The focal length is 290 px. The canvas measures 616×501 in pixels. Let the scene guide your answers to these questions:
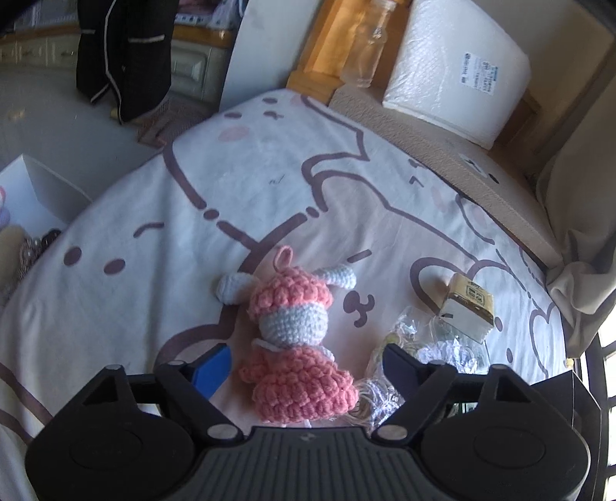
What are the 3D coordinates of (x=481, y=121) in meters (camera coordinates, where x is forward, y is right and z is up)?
(0.492, 0.400, 0.364)

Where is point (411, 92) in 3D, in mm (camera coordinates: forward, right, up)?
(405, 186, 334)

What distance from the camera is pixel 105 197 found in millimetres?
217

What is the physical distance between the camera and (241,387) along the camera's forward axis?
17.9cm

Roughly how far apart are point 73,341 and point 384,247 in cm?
29.5

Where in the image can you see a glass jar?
(366,46)

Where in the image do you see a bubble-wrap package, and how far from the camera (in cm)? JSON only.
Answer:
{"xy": [454, 69], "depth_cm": 38.1}

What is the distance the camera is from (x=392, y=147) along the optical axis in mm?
407

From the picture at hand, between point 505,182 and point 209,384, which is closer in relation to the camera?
point 209,384

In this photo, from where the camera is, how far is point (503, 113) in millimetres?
491

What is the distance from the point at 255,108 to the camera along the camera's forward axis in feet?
1.171

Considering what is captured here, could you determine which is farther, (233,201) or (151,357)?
(233,201)

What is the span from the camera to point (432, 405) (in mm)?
69

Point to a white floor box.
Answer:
(27, 208)

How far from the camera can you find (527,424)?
0.051 m

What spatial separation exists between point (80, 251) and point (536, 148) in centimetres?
107.5

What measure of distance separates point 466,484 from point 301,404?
4.42 inches

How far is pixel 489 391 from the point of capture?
0.230 ft

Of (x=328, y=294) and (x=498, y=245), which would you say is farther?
(x=498, y=245)

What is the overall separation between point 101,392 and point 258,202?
22.3 centimetres
